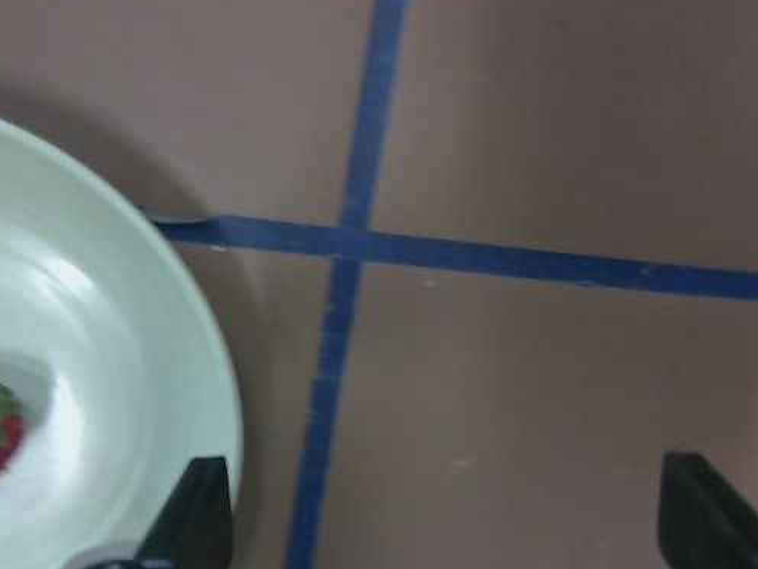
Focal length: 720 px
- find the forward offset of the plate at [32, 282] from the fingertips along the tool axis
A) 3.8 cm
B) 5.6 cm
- B)
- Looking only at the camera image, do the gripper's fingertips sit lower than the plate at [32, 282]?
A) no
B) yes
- B)
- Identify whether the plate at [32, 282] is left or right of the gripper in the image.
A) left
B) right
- A)
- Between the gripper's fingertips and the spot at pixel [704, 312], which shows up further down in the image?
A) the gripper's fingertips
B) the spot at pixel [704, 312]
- A)
